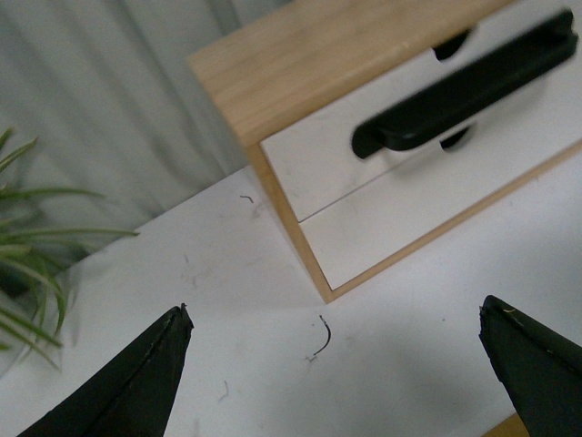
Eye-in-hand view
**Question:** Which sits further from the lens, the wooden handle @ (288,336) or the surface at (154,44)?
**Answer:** Not in frame

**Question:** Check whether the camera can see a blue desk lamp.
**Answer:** No

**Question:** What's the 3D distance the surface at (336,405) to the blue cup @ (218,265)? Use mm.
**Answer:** Not in the image

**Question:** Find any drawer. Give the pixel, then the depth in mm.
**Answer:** (310,163), 261mm

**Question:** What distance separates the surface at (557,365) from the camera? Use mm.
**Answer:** 74

